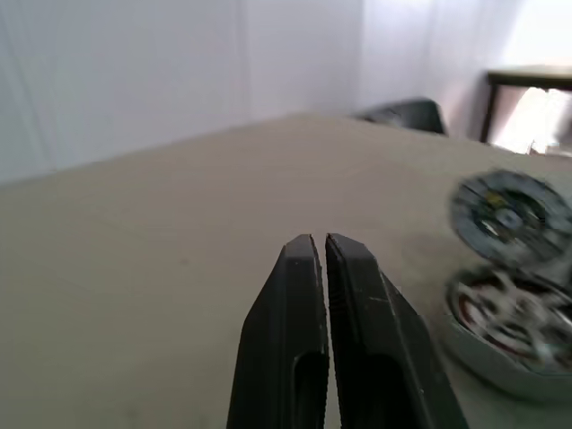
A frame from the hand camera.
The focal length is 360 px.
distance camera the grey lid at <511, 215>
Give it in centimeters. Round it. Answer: 27
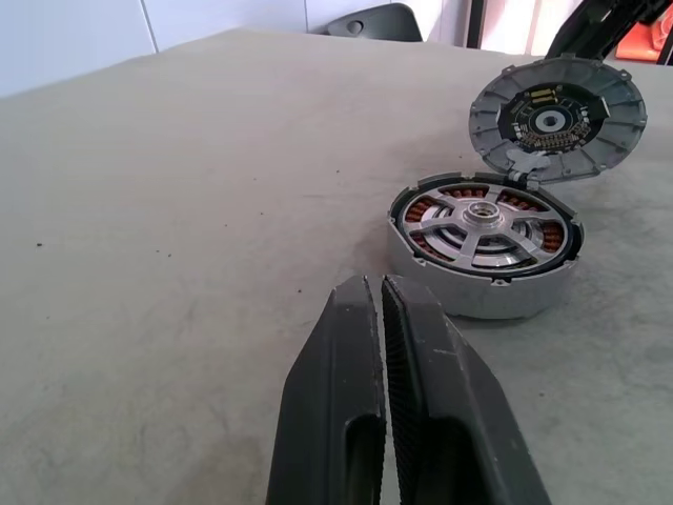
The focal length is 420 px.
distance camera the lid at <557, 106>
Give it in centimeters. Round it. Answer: 24
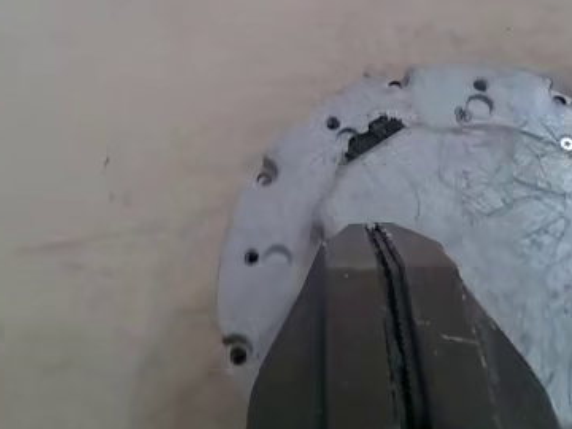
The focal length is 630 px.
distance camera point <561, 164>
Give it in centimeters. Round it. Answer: 12
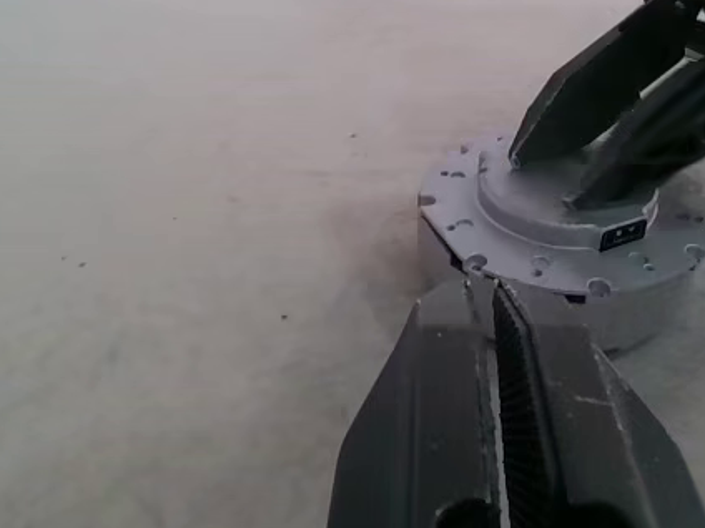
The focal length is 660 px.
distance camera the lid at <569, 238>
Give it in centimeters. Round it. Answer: 19
